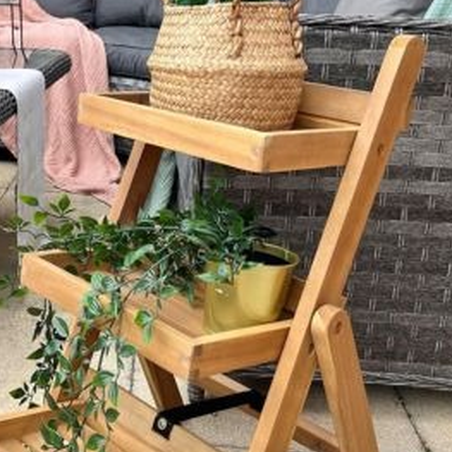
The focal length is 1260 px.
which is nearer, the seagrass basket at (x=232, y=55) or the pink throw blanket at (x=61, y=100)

The seagrass basket

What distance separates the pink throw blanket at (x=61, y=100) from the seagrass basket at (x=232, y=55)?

180.9 centimetres

